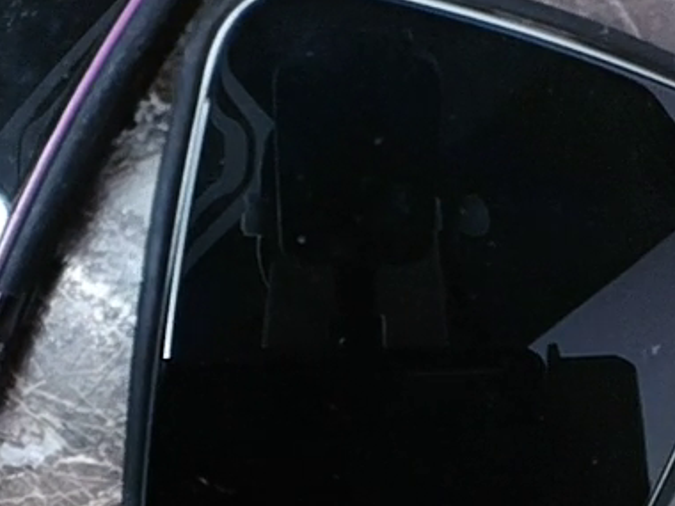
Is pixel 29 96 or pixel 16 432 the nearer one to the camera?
pixel 29 96

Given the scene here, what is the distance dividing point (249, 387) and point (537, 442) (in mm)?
40

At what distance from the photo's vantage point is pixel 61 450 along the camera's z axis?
8.7cm

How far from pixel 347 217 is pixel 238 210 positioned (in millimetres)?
13

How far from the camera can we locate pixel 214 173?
0.073m

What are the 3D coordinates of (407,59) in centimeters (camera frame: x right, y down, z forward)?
(0.8, -2.3, 6.9)

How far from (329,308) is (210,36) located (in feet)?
0.119

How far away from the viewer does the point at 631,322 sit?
0.075 metres

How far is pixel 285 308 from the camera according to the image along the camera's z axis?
0.075 m

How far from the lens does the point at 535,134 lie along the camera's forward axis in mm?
71

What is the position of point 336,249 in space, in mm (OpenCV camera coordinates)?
(0, 0, 74)

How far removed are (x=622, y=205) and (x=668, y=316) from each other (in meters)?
0.017

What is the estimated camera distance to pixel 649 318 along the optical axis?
7.5 cm

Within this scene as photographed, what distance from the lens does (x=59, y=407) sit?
0.085m

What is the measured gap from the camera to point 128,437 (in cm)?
8.1

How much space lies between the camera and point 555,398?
76mm

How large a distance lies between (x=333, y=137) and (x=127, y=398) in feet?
0.157

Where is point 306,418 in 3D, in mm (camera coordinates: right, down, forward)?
(-4, 21, 77)
